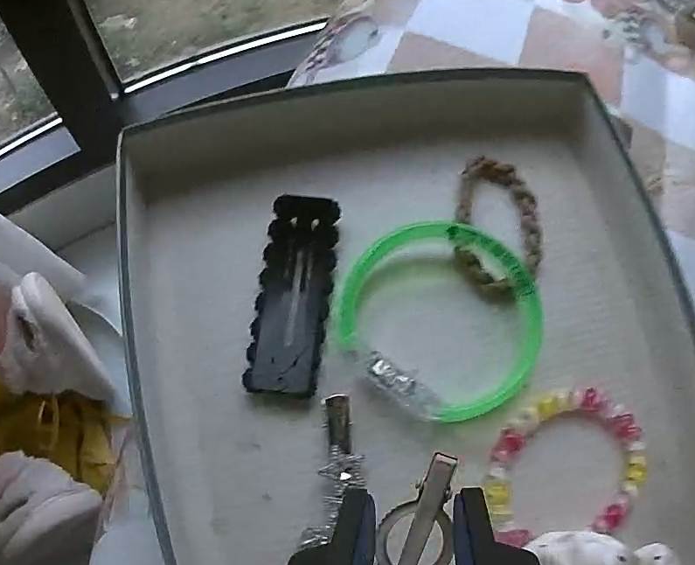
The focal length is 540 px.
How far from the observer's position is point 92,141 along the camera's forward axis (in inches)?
27.80

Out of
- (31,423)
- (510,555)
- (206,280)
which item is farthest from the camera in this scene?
(31,423)

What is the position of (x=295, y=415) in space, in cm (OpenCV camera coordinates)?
(-2.0, 4.9, 19.7)

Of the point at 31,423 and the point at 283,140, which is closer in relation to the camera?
the point at 283,140

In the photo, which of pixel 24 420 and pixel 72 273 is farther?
pixel 72 273

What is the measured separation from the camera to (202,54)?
30.62 inches

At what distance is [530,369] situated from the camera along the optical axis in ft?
0.623

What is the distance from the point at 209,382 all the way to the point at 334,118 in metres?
0.122

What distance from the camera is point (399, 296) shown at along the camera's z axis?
215 mm

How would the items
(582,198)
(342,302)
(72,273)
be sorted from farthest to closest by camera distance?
(72,273)
(582,198)
(342,302)

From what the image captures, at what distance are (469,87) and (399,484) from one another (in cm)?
17.1

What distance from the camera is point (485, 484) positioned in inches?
7.36

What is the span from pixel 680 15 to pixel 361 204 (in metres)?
0.280

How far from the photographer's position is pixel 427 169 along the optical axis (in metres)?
0.238

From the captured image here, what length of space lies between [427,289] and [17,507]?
1.743ft

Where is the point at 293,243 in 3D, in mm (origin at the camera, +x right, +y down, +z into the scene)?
(-22, -16, 215)

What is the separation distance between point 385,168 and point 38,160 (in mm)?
689

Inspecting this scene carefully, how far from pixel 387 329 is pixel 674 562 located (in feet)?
0.483

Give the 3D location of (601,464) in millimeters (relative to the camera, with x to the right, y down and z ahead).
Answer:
(102, 72, 191)

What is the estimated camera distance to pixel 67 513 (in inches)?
20.50

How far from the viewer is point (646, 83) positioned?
0.279m

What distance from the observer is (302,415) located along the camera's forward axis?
7.77 inches

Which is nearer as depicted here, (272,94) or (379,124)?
(272,94)
